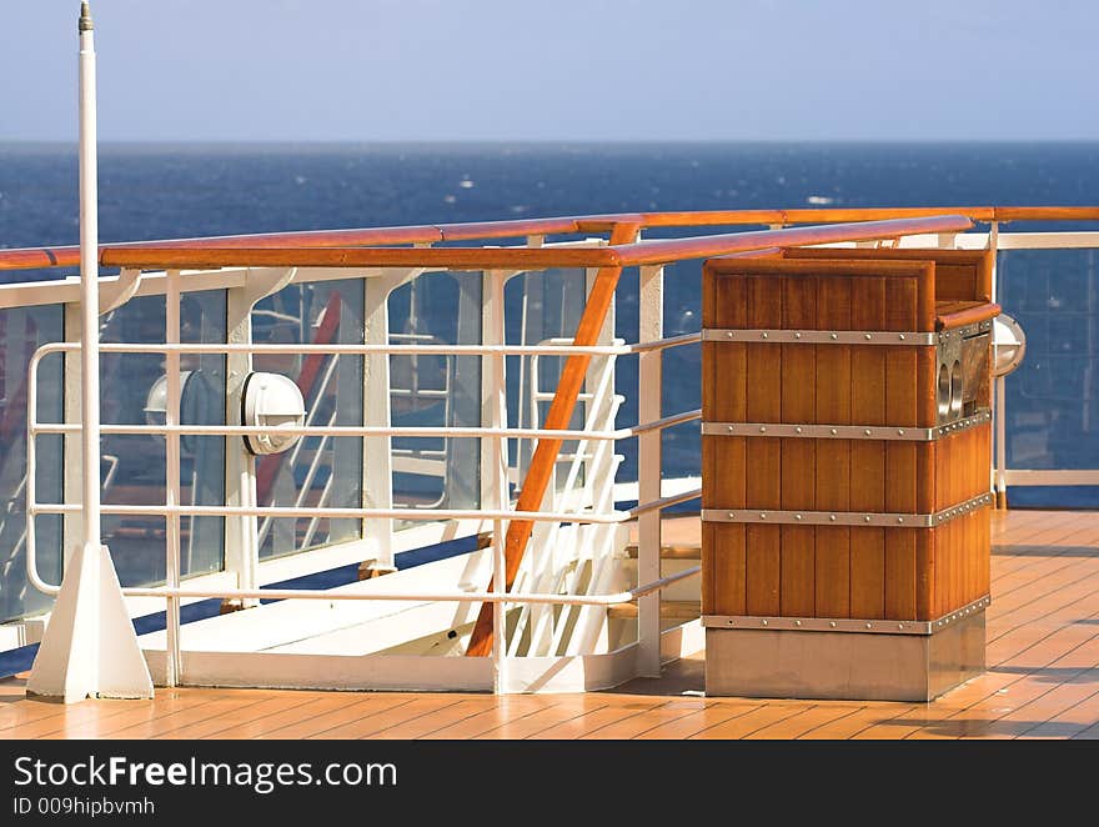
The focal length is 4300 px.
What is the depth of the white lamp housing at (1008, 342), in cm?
1729.7
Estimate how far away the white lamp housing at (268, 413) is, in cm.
1148.4
